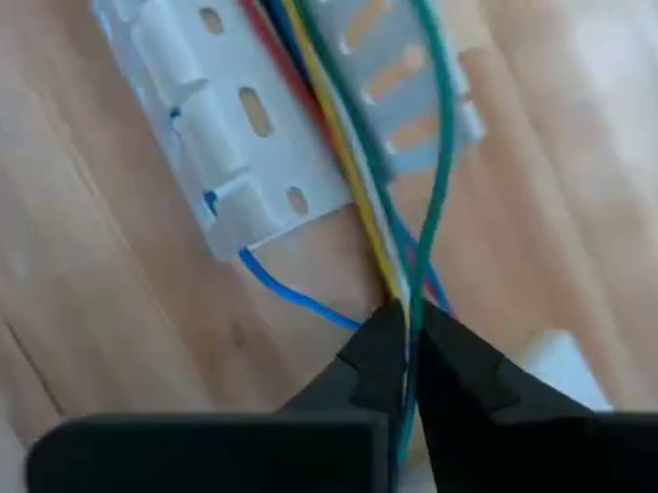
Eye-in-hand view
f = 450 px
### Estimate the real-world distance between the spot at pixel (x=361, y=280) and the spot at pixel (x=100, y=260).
Roughly 0.058 metres.

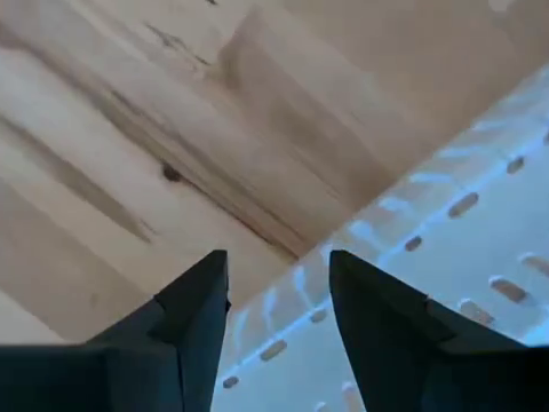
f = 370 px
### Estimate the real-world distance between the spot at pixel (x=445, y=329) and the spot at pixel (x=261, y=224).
Roughly 0.090 metres.

